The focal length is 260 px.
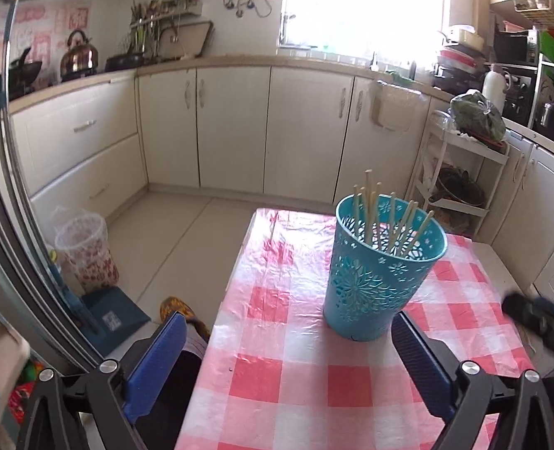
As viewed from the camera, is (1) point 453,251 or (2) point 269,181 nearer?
(1) point 453,251

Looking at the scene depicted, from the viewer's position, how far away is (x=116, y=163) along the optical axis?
3.707 ft

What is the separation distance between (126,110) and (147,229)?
658mm

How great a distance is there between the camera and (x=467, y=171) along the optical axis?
1.016 meters

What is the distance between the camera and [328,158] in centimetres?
119.6

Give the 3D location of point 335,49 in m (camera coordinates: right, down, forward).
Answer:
(0.365, -1.159, 1.352)

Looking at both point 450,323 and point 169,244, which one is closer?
point 450,323

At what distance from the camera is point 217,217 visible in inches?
51.77

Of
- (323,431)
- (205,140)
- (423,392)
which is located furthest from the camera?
(205,140)

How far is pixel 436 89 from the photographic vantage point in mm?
888

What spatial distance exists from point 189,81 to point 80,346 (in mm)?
1192

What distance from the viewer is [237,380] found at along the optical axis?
24.9 cm

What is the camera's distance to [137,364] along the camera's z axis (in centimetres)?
7.0

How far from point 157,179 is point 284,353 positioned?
1.438 m

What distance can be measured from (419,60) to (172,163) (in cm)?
170.8

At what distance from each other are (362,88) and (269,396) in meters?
1.157

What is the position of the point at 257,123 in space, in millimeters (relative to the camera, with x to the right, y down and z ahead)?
(-94, -489, 1164)

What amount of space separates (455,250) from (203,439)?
1.913 ft

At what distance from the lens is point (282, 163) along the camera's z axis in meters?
1.259

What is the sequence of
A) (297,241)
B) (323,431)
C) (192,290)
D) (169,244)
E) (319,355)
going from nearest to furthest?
(323,431) → (319,355) → (297,241) → (192,290) → (169,244)

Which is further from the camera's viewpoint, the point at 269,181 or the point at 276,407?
the point at 269,181

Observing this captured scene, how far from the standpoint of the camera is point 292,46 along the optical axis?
1.369 meters

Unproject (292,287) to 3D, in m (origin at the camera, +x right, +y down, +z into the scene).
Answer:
(0.024, 0.095, 0.380)
